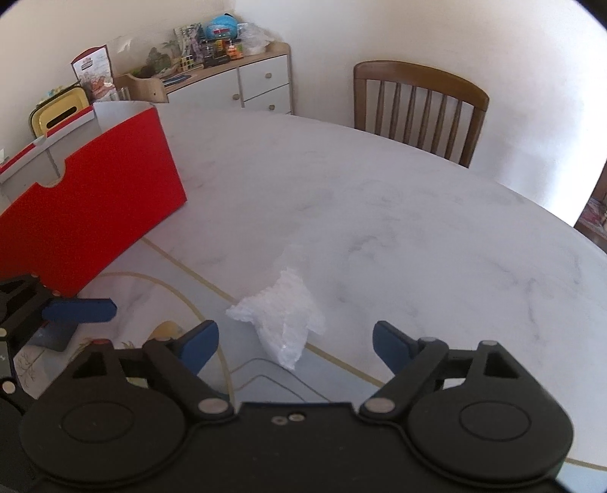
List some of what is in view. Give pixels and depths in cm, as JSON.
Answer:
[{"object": "marble table", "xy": [379, 212], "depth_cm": 24.4}]

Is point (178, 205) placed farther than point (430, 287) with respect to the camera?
Yes

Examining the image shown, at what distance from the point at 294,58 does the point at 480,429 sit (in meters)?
1.187

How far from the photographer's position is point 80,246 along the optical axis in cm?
18.7

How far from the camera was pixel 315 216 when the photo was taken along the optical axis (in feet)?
0.802

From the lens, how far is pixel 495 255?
21.3 centimetres

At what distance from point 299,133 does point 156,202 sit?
207mm

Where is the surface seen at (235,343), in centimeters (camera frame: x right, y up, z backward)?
(-4.2, -5.4, -17.3)

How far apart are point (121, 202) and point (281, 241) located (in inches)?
5.75

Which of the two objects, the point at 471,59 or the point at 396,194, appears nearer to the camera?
the point at 396,194

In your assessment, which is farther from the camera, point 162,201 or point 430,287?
point 162,201

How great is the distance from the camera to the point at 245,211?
0.254 metres

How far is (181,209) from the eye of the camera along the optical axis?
0.862 feet

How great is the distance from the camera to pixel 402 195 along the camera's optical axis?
0.851 ft

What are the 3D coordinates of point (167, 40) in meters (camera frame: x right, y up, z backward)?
(-0.463, 0.761, -0.671)

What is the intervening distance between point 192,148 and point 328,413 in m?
0.378

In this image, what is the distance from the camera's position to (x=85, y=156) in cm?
16.0

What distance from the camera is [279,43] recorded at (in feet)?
2.800
